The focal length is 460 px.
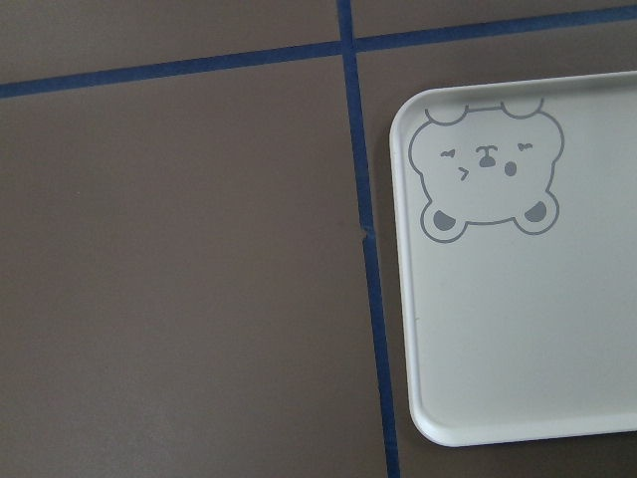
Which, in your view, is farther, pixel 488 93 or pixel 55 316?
pixel 55 316

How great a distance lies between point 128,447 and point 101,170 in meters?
0.22

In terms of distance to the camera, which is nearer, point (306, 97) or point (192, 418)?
point (306, 97)

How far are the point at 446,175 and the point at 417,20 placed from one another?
0.11 m

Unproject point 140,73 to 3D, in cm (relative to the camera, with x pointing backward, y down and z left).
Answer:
(-33.9, -12.4, 13.1)

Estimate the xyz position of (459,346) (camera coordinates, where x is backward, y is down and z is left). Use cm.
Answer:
(-35.3, 8.0, -10.7)

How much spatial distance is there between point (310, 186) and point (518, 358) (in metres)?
0.20

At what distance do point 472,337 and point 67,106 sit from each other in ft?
1.15

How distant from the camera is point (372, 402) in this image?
0.36m

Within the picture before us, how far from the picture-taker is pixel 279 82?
1.110 feet

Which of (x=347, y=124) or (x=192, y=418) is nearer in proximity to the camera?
(x=347, y=124)

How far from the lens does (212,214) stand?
1.147ft

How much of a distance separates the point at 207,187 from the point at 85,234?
101 mm

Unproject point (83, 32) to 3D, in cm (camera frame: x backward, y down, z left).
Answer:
(-33.7, -15.3, 17.2)

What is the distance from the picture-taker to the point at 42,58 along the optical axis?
13.36 inches

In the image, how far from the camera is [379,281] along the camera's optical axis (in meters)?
0.35

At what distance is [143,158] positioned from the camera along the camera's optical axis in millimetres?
346

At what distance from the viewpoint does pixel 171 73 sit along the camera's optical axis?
0.34m

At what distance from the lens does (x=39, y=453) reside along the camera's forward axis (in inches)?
14.63

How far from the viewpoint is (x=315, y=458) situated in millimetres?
368

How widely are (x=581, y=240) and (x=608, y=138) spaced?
76 mm
